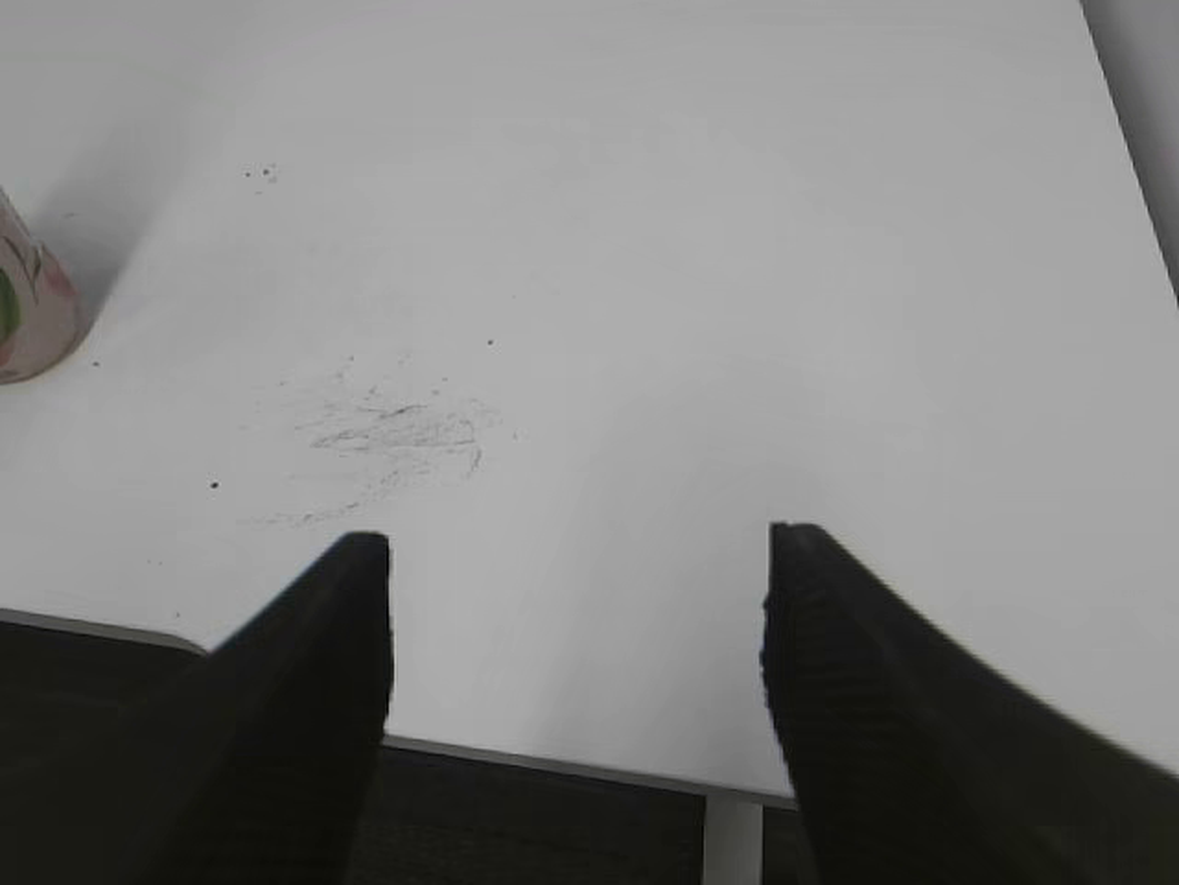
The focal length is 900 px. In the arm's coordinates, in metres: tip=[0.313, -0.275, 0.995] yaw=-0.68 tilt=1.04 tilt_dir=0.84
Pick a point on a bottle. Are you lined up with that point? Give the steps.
Bottle: pixel (43, 323)
Where the gripper would land if lowered straight down: (518, 872)
Error right in the image ≈ -0.215 m
Error up in the image ≈ 0.217 m
Image right, in the arm's axes = (cos(yaw), sin(yaw)) = (cos(-0.68), sin(-0.68)) = (0.778, -0.629)
Image up, in the arm's axes = (-sin(yaw), cos(yaw)) = (0.629, 0.778)
Move = error right × image right + error up × image up = -0.215 × (0.778, -0.629) + 0.217 × (0.629, 0.778) = (-0.031, 0.304) m
Goal = tip + move = (0.313, -0.275) + (-0.031, 0.304) = (0.282, 0.029) m
Length of the move = √((-0.031)² + 0.304²) = 0.306 m
Lined up (within 0.02 m)? 0.306 ≥ 0.02, so no
